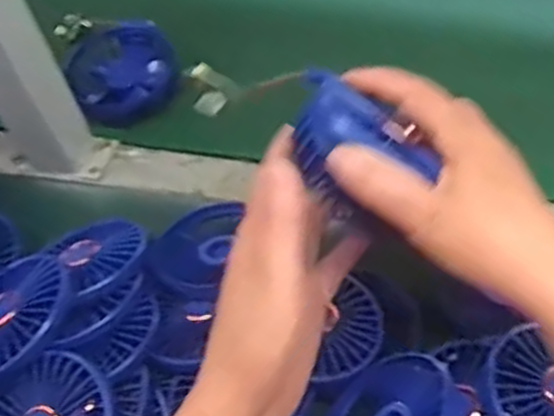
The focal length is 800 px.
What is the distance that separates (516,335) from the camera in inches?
18.17

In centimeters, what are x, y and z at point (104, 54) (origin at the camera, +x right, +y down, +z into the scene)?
(-14.1, -12.6, 66.0)

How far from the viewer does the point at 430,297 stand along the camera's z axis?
529 millimetres

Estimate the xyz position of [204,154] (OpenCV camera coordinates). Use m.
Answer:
(-0.056, -0.042, 0.626)

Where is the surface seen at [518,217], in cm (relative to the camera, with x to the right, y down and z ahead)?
(10.6, 0.4, 34.4)

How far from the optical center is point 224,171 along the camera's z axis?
2.047 ft

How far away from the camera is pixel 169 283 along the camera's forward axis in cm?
52.2

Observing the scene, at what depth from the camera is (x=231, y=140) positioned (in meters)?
0.623

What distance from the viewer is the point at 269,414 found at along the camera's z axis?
38.2 cm

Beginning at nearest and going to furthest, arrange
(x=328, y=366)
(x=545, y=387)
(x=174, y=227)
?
(x=545, y=387), (x=328, y=366), (x=174, y=227)

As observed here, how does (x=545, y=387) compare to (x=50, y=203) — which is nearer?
(x=545, y=387)

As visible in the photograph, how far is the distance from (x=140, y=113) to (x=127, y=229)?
12.4 centimetres

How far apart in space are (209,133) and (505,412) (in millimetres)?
306

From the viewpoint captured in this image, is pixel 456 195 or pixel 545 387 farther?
pixel 545 387

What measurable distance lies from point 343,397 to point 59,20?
41.9 cm

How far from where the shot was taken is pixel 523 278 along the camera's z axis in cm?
33.0

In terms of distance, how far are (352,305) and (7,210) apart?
0.906ft

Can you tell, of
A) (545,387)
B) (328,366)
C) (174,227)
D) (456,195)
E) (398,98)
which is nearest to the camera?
(456,195)

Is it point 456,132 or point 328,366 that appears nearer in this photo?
point 456,132

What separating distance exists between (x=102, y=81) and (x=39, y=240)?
140mm

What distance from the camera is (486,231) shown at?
342mm

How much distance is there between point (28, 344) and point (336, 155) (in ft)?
0.745

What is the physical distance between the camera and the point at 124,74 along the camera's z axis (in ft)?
2.156
